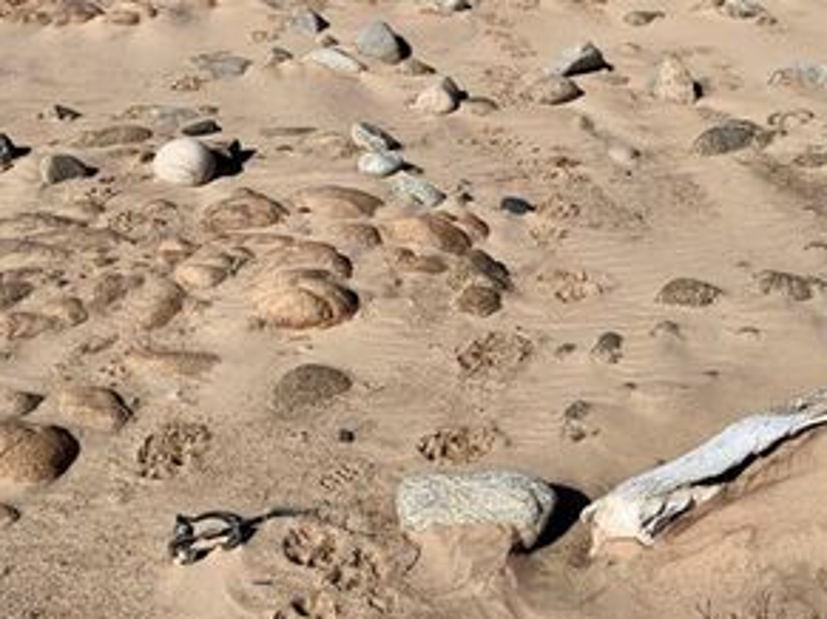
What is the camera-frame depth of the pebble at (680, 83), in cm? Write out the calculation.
Edges: (653, 84), (701, 84)
True size across the view ≈ 25.7 cm
Size in pixels = 701 - 653 = 48 px
Focal length ≈ 1170 px
Distance = focal length · true size / size in pixels = 1170 · 25.7 / 48 = 626.4 cm
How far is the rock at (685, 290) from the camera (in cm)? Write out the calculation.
Edges: (660, 289), (720, 296)
True size across the view ≈ 22.0 cm
Size in pixels = √((720 - 660)² + (296 - 289)²) = 60 px
Distance = focal length · true size / size in pixels = 1170 · 22.0 / 60 = 429.0 cm
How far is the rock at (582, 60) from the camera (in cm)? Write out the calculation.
Edges: (552, 72), (609, 61)
True size across the view ≈ 31.8 cm
Size in pixels = √((609 - 552)² + (72 - 61)²) = 58 px
Distance = focal length · true size / size in pixels = 1170 · 31.8 / 58 = 641.5 cm
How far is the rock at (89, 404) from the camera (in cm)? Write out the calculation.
Edges: (54, 401), (131, 411)
True size across the view ≈ 23.6 cm
Size in pixels = √((131 - 54)² + (411 - 401)²) = 78 px
Distance = focal length · true size / size in pixels = 1170 · 23.6 / 78 = 354.0 cm
